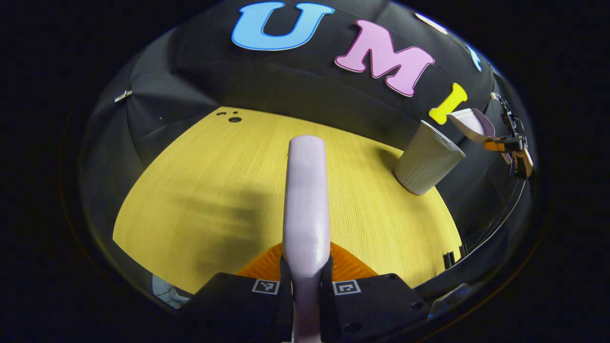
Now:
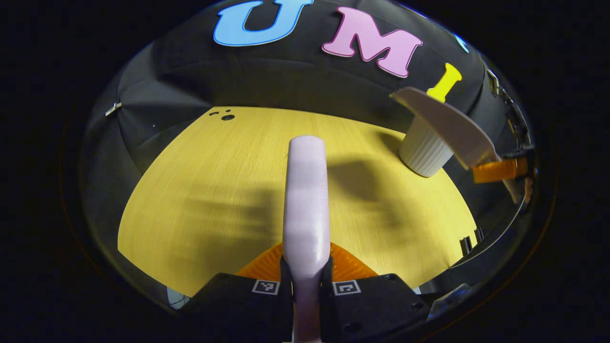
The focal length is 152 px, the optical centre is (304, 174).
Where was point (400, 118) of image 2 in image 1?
[400, 135]
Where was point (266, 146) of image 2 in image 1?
[271, 153]
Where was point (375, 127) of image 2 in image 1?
[375, 143]
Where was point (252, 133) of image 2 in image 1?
[258, 139]
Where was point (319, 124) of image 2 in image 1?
[322, 136]
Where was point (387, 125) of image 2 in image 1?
[387, 141]
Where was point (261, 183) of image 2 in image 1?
[264, 188]
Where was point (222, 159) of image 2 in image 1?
[227, 162]
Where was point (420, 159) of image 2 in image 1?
[414, 177]
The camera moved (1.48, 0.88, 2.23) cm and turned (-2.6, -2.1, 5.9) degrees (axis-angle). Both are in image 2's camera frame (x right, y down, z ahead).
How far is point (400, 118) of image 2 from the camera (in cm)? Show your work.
Same point in image 1: (400, 135)
Lens distortion: too large to triangulate
Depth ≈ 57.4 cm
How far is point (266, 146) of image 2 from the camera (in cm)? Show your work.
Same point in image 1: (271, 153)
Lens distortion: small
Corrected for the turn = (271, 153) rotated by (2.6, 2.1, -5.9) degrees = (274, 149)
Disparity in x = 274 − 266 = 8 px, too small to triangulate
Depth ≈ 38.3 cm
